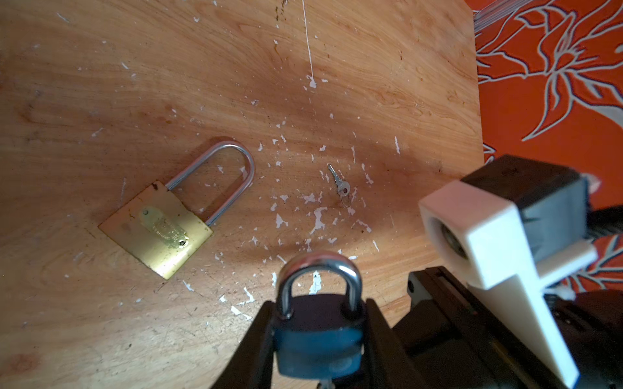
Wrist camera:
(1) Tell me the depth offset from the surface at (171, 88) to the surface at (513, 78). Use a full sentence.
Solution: The depth of the surface at (513, 78) minus the depth of the surface at (171, 88) comes out to 409 millimetres.
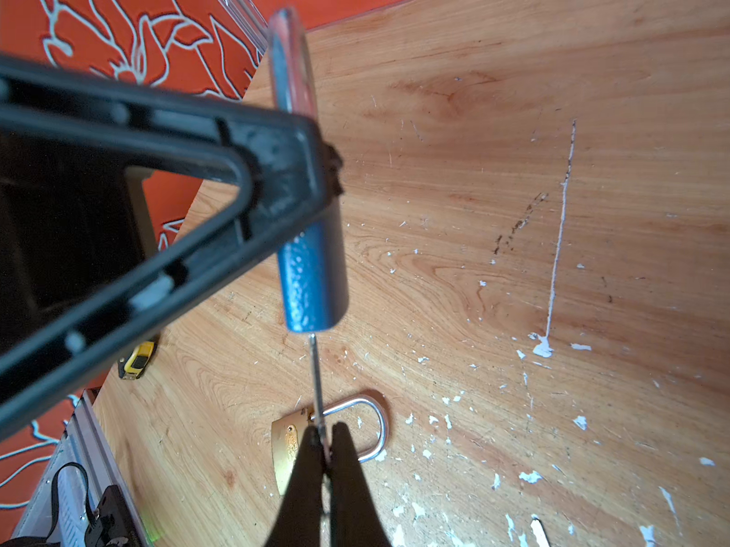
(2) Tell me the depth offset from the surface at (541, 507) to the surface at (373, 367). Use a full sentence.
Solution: The depth of the surface at (373, 367) minus the depth of the surface at (541, 507) comes out to 74 millimetres.
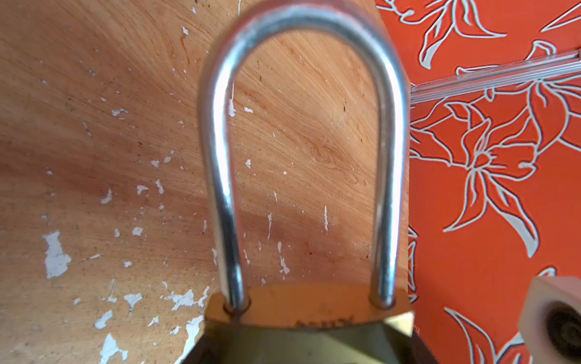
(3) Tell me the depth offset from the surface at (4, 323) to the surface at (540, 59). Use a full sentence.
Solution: The depth of the surface at (540, 59) minus the depth of the surface at (4, 323) comes out to 495 millimetres.
